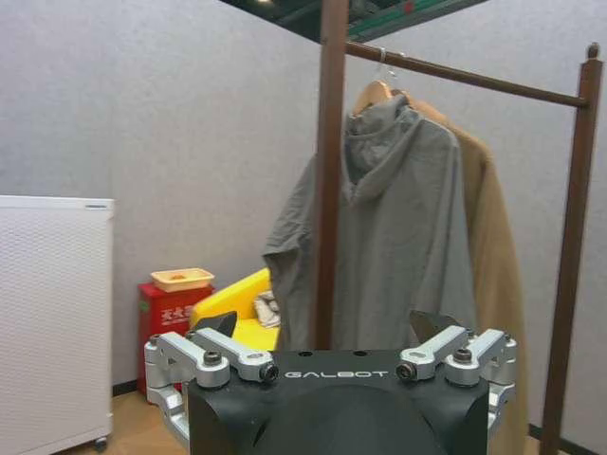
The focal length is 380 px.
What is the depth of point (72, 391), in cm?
146.4
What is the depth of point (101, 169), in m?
1.812
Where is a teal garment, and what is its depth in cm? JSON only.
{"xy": [403, 260], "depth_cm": 64.9}
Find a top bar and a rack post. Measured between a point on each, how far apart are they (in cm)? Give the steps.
Top bar: pixel (363, 51), depth ≈ 72.1 cm
Rack post: pixel (334, 26), depth ≈ 67.7 cm
Difference across the image ≈ 6.5 cm
Depth difference = 72.1 - 67.7 = 4.4 cm
Distance = sqrt(difference across the image^2 + depth difference^2) = sqrt(6.5^2 + 4.4^2) = 7.8 cm
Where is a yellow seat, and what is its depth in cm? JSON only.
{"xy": [237, 298], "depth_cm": 203.6}
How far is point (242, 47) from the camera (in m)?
2.208
